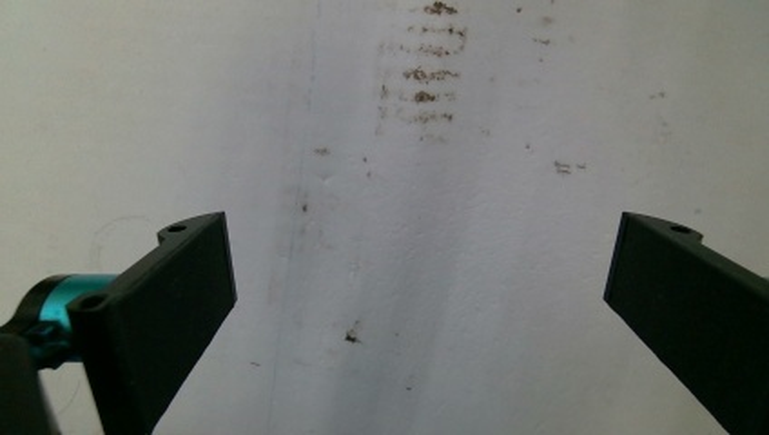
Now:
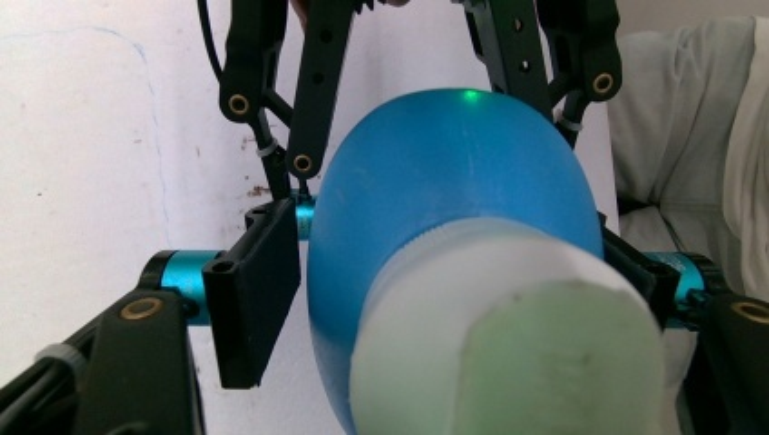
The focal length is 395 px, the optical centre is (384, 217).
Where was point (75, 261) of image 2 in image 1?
[200, 40]
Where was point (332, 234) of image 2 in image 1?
moved
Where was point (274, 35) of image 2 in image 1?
moved
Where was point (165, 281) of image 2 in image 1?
moved
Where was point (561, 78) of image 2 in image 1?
out of view
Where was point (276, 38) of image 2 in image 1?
moved
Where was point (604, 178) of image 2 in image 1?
out of view
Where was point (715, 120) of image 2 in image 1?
out of view
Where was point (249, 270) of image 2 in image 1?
on the gripper
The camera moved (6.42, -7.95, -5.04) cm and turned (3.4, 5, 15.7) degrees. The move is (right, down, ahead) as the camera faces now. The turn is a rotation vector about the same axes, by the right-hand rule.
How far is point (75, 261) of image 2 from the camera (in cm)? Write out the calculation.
Same point in image 1: (200, 40)
Lens distortion: small
Corrected for the turn = (200, 40) rotated by (-3.4, -5, -15.7) degrees = (121, 121)
Parallax in y = 121 - 261 = -140 px
Pixels from centre = 121 - 217 = -96 px
Depth = (focal length * move down - pixels from centre * move ahead) / parallax = (395 * (-7.95) - (-96) * (-5.04)) / (-140) = (-3140.25 - 483.84) / (-140) = -3624.09 / (-140) = 25.9 cm
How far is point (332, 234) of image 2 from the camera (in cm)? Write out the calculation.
Same point in image 1: it moved, so can't triangulate
Depth ≈ 7.7 cm
